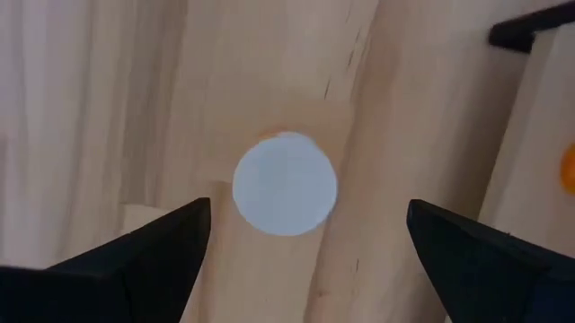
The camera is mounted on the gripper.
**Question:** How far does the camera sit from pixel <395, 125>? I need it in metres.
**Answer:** 0.196 m

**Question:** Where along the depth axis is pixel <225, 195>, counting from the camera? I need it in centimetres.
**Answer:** 19.3 cm

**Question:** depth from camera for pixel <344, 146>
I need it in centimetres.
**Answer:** 19.5 cm

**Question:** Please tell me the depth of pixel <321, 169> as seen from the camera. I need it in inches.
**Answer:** 4.8 in

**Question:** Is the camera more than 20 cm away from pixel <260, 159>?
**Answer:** No

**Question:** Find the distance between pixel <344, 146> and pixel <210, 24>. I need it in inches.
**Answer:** 4.4 in

